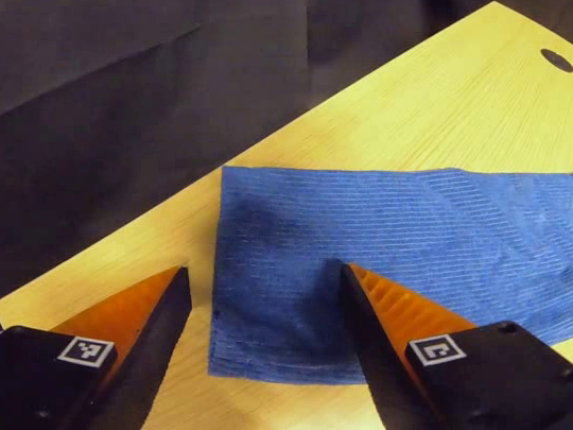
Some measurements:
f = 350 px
The camera's distance to the point at (143, 167) comes out to 594 millimetres.
The point at (23, 5) sits 250 millimetres from the camera.
The distance between the lens and the point at (62, 20) is 306 millimetres.
Of the point at (456, 186) and the point at (167, 137), the one farther from the camera is the point at (167, 137).
The distance between the lens and the point at (396, 14) is 553 millimetres.
